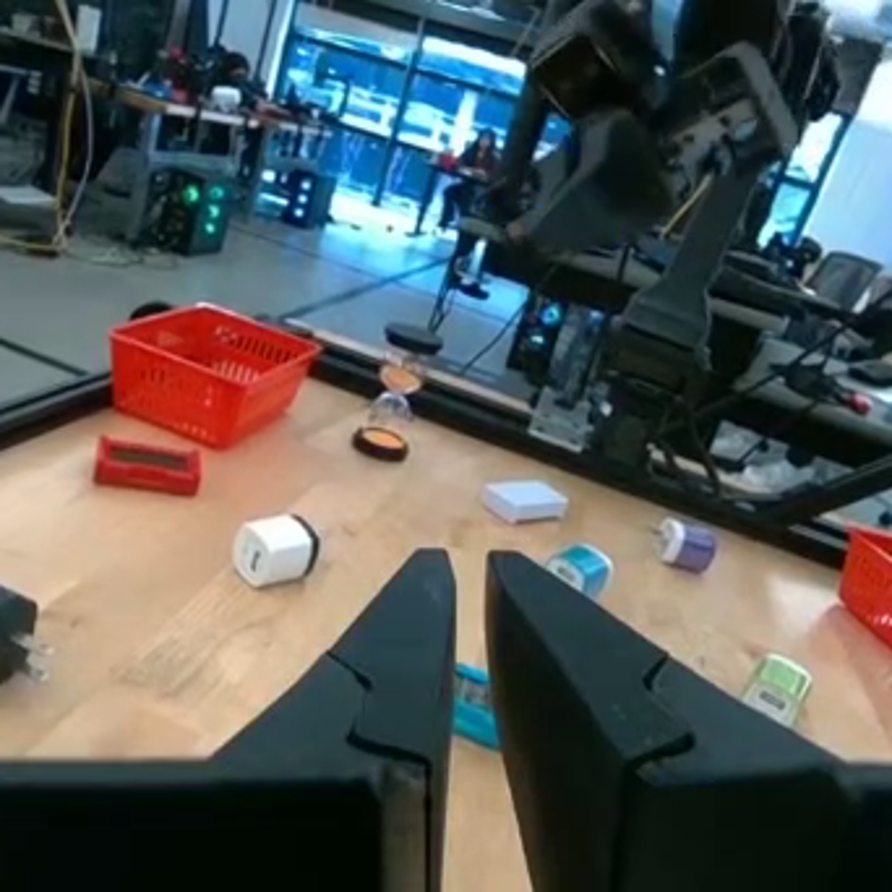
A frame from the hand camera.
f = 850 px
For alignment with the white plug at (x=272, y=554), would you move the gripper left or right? Left!
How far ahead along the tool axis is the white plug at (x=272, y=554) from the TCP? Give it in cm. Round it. Roughly 29 cm.
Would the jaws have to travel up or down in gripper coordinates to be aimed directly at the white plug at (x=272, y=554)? Down.
